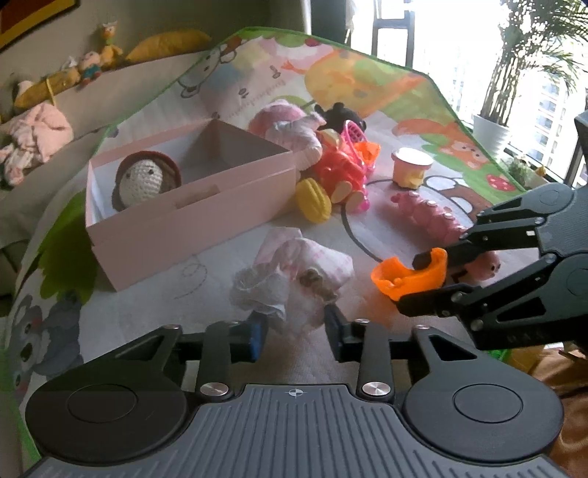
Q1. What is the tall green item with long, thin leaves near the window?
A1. It is a potted plant.

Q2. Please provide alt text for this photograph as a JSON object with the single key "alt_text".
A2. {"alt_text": "Two black robotic grippers working over a colourful cartoon-patterned surface with assorted items on it."}

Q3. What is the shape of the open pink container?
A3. The container is rectangular.

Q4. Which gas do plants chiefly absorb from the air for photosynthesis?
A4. Carbon dioxide

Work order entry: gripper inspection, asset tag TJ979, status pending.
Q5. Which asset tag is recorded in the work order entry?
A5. TJ979

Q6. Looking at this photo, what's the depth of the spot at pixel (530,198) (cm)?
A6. 14.4

